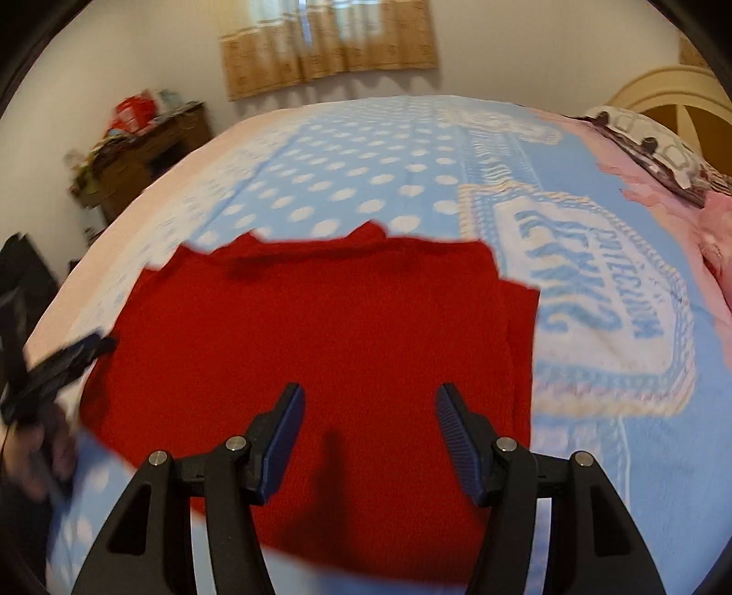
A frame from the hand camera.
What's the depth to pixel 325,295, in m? about 0.227 m
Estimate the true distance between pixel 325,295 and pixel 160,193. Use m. about 0.674 m
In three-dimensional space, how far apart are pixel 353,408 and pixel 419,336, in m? about 0.066 m
